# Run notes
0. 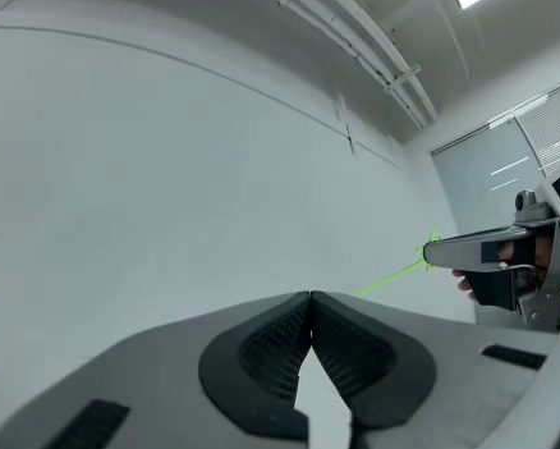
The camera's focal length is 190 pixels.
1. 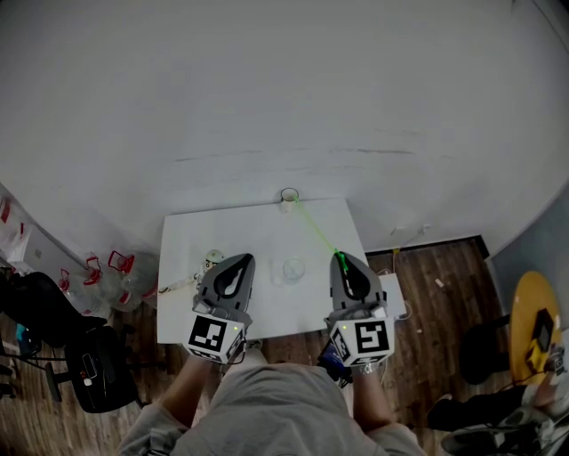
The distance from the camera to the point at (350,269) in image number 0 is 0.868 m.
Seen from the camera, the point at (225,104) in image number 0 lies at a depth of 0.717 m.
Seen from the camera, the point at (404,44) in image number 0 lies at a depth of 1.405 m.
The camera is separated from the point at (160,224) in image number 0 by 0.506 m.
